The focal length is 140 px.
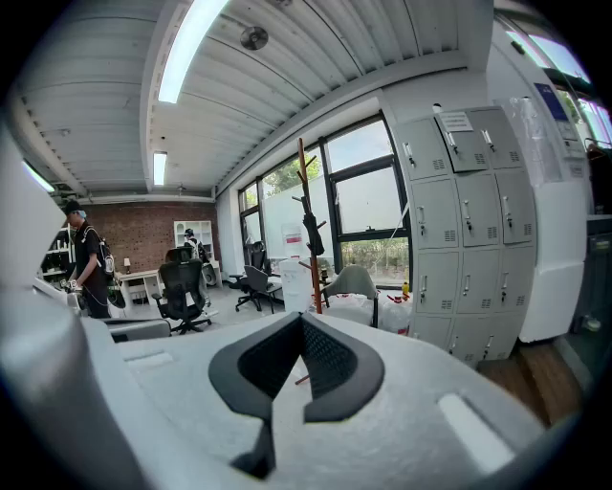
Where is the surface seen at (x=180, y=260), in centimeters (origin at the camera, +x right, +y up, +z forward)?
(-132.3, -19.0, 127.6)

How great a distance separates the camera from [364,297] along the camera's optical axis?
1.347m

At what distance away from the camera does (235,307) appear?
219.4 cm

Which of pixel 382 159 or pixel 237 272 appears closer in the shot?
pixel 382 159

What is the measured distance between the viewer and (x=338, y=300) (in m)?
1.386

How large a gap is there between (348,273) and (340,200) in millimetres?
997

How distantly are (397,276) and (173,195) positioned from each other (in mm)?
4890

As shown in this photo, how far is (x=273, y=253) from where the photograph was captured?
2.904 meters

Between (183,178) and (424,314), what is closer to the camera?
(424,314)

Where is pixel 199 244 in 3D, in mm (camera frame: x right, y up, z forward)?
(-2125, -28, 2593)

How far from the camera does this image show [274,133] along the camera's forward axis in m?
1.940

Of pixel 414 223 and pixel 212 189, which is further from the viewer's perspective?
pixel 212 189

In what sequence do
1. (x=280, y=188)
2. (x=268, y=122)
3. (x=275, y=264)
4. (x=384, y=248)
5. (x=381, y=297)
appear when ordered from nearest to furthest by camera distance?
(x=381, y=297), (x=384, y=248), (x=268, y=122), (x=280, y=188), (x=275, y=264)

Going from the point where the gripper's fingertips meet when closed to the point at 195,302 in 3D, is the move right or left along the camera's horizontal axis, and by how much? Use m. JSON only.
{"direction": "left", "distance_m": 1.243}

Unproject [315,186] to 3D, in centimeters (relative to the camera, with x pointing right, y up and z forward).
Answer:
(17.8, 86.0, 209.0)

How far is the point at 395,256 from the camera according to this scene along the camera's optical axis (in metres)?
1.512

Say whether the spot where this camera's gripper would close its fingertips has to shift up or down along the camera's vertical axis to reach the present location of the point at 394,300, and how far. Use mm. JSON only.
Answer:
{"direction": "down", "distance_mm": 446}

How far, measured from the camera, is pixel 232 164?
2727mm

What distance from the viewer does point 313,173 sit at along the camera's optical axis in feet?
6.870

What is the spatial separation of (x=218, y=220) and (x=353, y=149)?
3867 millimetres

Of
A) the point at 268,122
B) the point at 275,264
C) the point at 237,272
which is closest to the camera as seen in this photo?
the point at 268,122

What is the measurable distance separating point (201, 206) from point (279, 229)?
275.3 cm

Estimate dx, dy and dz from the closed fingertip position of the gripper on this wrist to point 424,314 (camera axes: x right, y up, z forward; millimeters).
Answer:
(842, -439, 660)

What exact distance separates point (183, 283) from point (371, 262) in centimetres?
225.3

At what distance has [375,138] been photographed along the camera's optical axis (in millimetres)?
1456

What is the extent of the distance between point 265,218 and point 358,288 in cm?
233.7

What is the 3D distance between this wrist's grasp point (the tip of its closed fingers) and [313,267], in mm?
708
